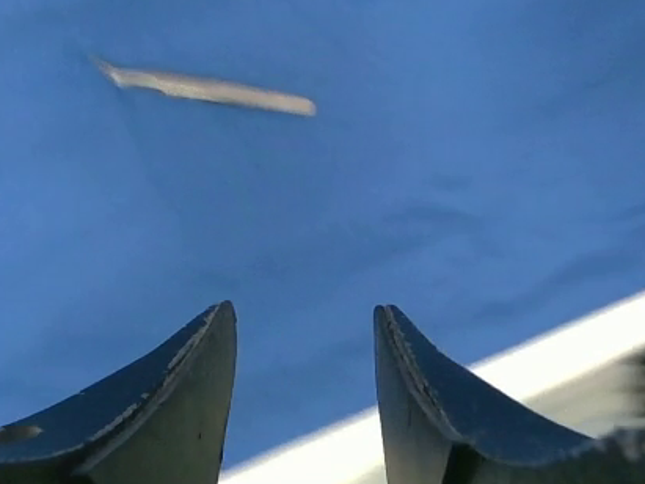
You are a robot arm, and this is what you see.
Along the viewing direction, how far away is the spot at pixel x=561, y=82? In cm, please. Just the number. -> 38.6
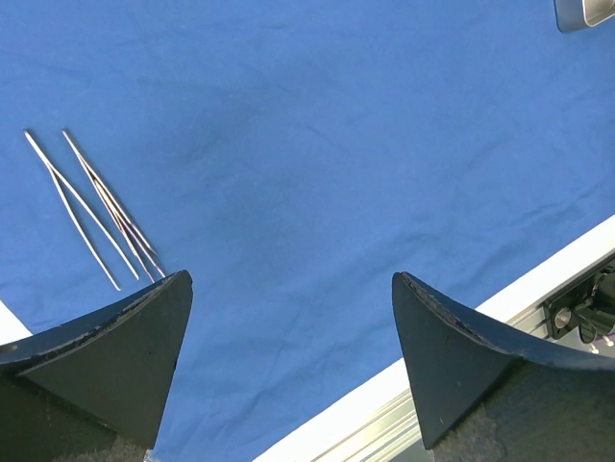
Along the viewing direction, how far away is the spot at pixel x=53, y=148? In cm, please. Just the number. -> 27.3
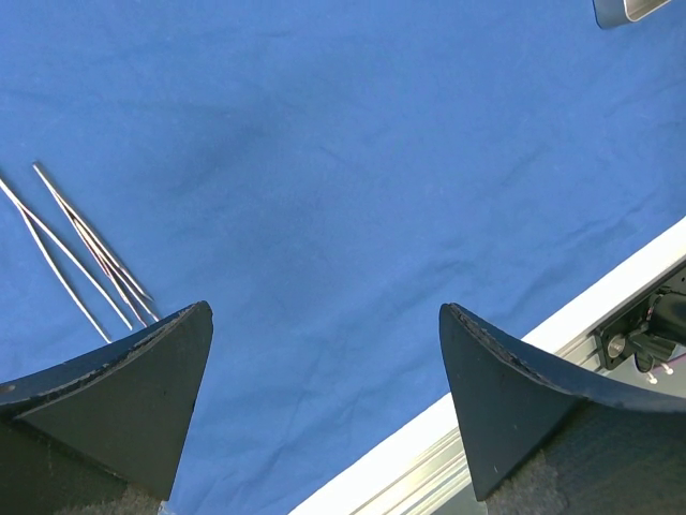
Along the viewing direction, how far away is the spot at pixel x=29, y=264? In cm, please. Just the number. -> 27.4
